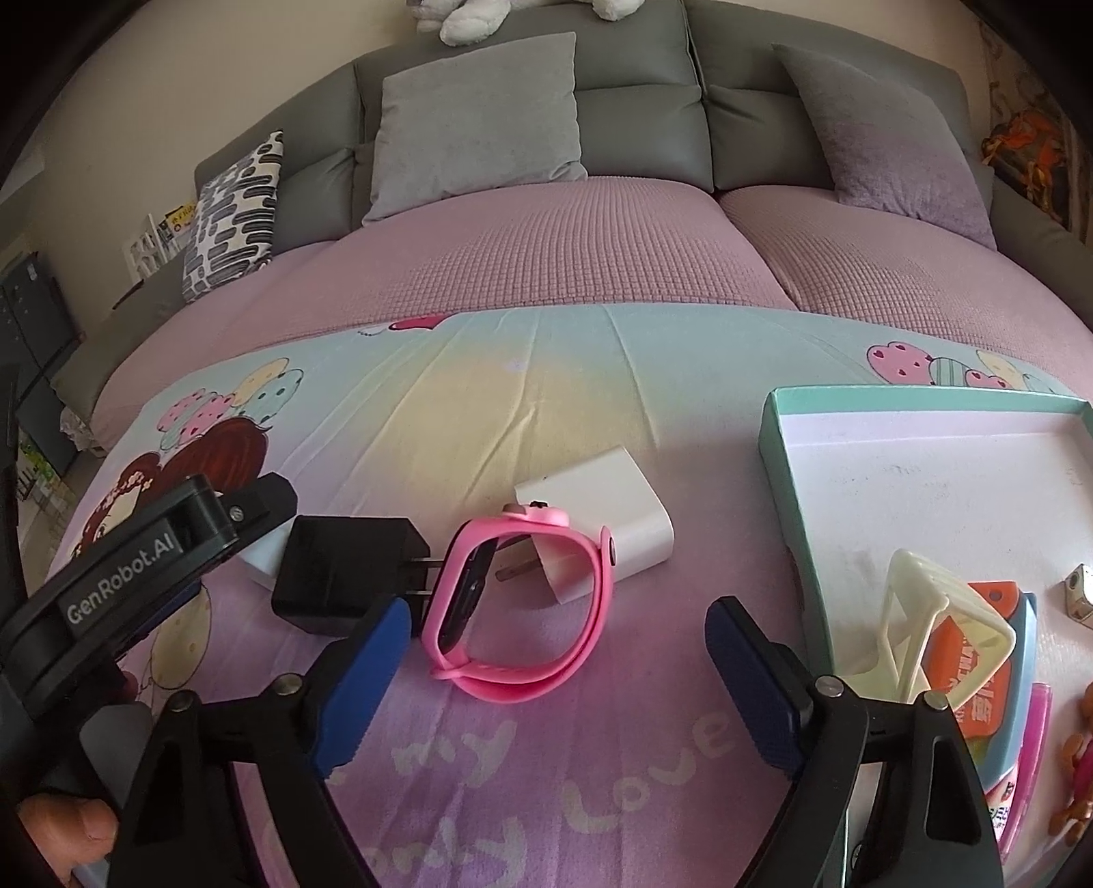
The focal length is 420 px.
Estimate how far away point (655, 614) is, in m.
0.129
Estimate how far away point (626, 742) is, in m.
0.105
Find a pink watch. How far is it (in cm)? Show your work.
Pixel: (464, 568)
Endpoints: (438, 576), (601, 631)
Size in pixels = √((601 - 438)² + (631 - 576)²) = 172 px
True size ≈ 4.8 cm
Depth = focal length · true size / size in pixels = 420 · 4.8 / 172 = 11.7 cm
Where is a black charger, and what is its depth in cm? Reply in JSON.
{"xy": [339, 565], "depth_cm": 12.9}
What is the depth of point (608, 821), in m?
0.090
